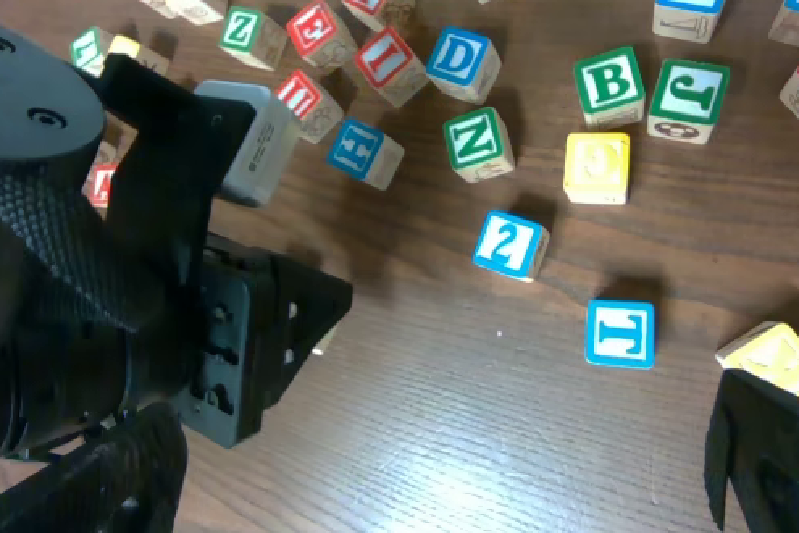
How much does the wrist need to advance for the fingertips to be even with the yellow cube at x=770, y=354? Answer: About 0.112 m.
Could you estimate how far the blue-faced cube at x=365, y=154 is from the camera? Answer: About 0.306 m.
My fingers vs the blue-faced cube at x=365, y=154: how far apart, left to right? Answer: 0.040 m to the left.
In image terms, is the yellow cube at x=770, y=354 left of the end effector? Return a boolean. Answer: False
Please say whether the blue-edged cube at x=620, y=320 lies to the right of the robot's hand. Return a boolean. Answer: True
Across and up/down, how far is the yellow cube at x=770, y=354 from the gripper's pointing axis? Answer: 0.146 m to the right, then 0.067 m down.
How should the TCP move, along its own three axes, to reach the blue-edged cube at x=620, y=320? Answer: 0.089 m to the right, then 0.066 m down, then 0.137 m forward.
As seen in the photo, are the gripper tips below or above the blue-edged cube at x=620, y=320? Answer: Below.
